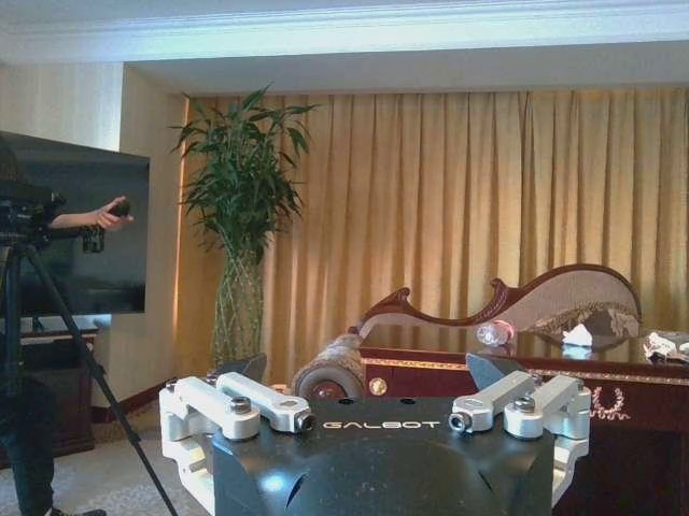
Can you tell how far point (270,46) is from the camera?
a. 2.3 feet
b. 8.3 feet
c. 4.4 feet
b. 8.3 feet
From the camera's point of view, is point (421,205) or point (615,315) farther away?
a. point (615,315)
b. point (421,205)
b. point (421,205)
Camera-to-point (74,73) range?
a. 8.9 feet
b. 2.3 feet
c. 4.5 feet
a. 8.9 feet
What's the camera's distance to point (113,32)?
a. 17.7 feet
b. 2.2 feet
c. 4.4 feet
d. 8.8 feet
d. 8.8 feet
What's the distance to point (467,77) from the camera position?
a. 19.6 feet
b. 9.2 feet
b. 9.2 feet
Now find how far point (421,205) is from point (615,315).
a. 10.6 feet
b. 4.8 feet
b. 4.8 feet
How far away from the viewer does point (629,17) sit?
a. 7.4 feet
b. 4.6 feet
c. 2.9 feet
a. 7.4 feet
